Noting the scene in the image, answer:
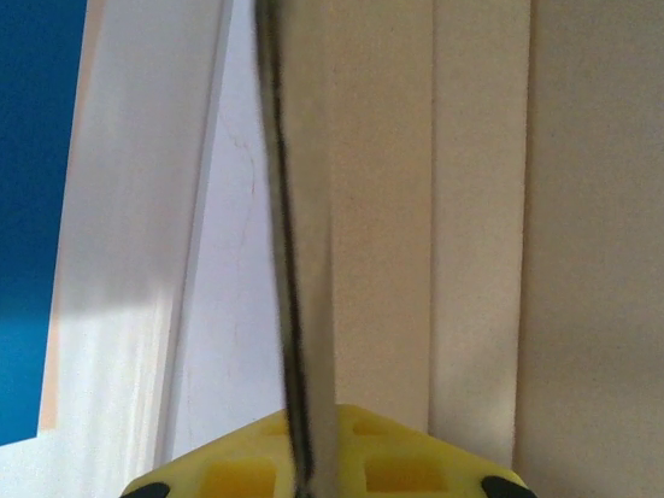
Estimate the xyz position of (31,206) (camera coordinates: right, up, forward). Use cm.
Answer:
(-25.4, 3.6, 39.1)

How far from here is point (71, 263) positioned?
0.425 meters

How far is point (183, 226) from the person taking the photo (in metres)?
0.513

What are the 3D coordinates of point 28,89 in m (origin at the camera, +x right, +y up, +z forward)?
(-0.247, 0.129, 0.376)

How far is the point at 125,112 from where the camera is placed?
0.444 meters

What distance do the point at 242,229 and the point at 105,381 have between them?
0.208 metres

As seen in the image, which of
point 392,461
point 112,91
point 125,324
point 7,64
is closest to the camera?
point 392,461

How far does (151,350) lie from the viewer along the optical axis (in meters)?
0.506

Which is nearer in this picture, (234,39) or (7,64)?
(7,64)

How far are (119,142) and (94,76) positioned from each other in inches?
2.41

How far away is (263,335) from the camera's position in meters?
0.440

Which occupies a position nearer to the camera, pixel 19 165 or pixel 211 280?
pixel 19 165

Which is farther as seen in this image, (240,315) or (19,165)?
(240,315)

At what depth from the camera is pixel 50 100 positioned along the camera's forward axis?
390 millimetres

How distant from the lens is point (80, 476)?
46.2cm

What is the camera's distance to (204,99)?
19.97 inches

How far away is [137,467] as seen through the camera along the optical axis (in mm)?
515

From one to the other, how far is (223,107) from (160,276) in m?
0.190

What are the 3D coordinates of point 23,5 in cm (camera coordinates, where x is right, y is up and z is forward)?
(-24.3, 19.2, 36.4)

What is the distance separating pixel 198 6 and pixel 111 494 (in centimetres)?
52.4

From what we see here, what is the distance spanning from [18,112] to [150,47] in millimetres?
140

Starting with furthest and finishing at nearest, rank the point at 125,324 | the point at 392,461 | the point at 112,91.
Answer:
the point at 125,324, the point at 112,91, the point at 392,461

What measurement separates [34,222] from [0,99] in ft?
0.328
